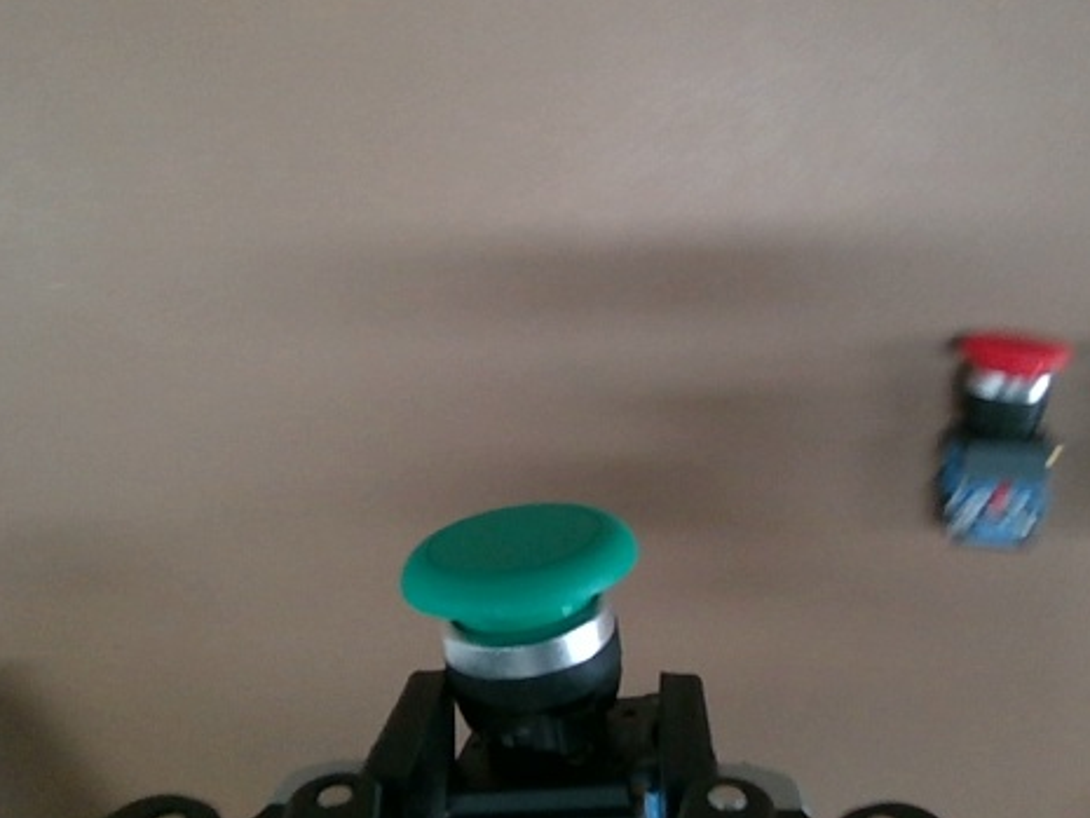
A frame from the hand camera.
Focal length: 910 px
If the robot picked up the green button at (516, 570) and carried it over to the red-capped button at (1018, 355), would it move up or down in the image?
up

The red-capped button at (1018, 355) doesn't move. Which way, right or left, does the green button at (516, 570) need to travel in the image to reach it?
right

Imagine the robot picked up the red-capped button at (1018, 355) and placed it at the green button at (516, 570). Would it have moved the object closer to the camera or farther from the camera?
closer

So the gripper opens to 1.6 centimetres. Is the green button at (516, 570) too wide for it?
yes

